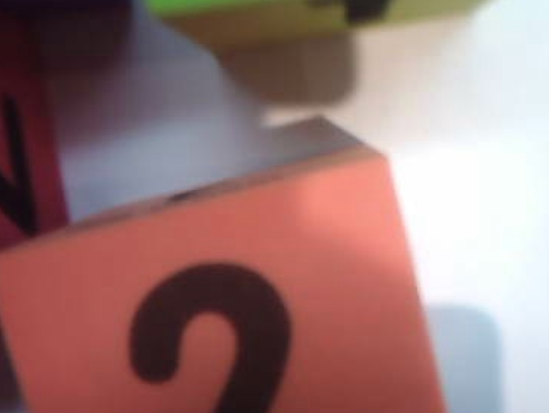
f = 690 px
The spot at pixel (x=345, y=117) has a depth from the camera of 13 cm.
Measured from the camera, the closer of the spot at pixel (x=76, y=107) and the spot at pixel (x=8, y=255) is the spot at pixel (x=8, y=255).
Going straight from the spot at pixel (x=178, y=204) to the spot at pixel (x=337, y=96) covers 6 cm.
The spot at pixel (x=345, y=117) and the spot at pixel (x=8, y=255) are 7 cm apart.
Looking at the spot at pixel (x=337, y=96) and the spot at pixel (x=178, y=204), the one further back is the spot at pixel (x=337, y=96).
